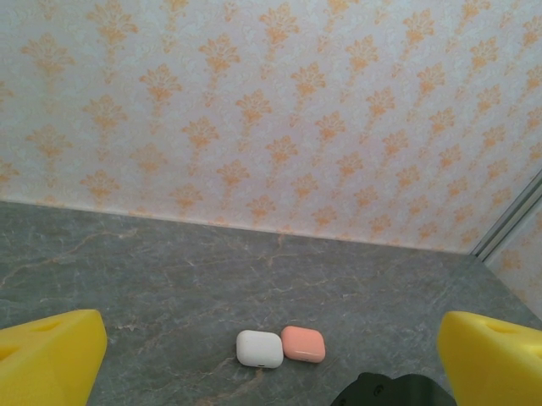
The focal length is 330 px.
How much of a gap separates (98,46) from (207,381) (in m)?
0.444

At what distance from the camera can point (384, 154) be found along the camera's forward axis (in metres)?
0.639

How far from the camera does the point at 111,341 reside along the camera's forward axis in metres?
0.377

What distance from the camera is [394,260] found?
2.318 feet

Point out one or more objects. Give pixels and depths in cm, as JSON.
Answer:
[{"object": "pink case", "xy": [302, 343], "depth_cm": 43.5}, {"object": "white case", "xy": [259, 348], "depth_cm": 40.8}]

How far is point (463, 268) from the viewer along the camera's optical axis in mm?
774

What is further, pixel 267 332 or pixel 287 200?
pixel 287 200

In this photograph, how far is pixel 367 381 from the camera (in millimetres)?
186

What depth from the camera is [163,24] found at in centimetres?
44.0

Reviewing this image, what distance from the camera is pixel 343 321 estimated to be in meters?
0.517

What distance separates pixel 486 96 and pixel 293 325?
1.776 ft

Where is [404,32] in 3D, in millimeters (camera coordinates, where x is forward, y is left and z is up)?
(512, -213, 266)

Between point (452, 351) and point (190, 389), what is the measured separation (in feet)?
1.141

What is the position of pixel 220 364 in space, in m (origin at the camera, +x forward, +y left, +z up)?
(0.397, 0.055, -0.193)

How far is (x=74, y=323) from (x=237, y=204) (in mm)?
550

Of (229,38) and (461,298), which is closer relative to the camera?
(229,38)

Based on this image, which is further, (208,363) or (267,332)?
(267,332)

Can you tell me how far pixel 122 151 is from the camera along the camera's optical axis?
0.526m
